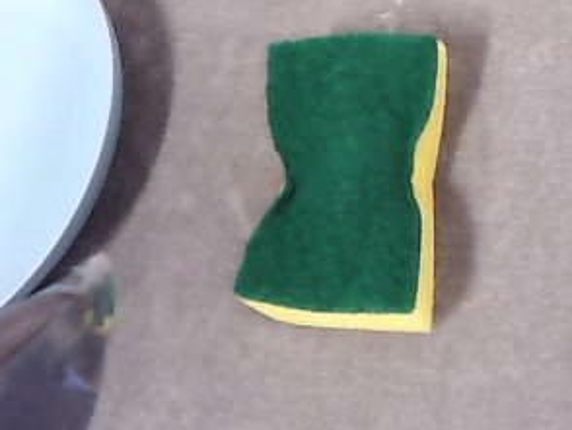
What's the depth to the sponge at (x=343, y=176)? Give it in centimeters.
30.2

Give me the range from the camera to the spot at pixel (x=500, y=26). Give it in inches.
12.8

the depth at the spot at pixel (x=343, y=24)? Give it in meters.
0.356

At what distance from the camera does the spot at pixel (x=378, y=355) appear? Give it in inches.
12.5

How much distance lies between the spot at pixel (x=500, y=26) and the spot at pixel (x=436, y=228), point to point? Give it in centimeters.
8.2

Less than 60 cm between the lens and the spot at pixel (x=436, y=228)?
yes

